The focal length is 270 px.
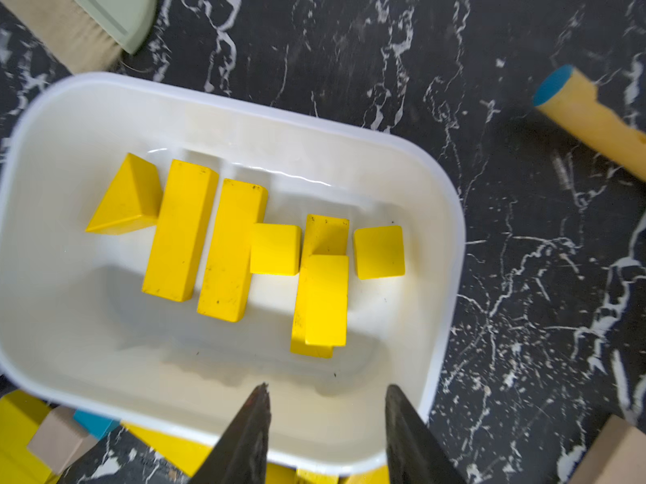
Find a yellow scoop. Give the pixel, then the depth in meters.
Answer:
[606,129], 0.174 meters

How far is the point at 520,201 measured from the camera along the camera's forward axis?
0.20 m

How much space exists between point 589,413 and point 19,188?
1.264ft

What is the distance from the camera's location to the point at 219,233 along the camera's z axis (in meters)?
0.19

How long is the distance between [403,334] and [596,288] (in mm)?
149

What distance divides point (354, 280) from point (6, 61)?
32.0 centimetres

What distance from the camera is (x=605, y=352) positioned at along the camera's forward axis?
192 millimetres

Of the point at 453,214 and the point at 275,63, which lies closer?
the point at 453,214

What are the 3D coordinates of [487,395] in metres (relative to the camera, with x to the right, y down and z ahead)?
(0.121, 0.105, 0.195)

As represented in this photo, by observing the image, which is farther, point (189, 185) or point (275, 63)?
point (275, 63)

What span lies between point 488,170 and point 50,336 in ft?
0.98

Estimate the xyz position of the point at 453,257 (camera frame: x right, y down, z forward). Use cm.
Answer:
(6.7, 0.7, 13.8)

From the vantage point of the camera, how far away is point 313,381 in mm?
191

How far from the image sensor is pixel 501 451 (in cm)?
19.4

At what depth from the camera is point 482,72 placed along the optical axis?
204mm

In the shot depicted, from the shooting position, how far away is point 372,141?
0.14 m

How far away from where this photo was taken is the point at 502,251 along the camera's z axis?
198 millimetres

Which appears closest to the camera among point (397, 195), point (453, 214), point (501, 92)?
point (453, 214)

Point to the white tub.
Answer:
(246, 101)
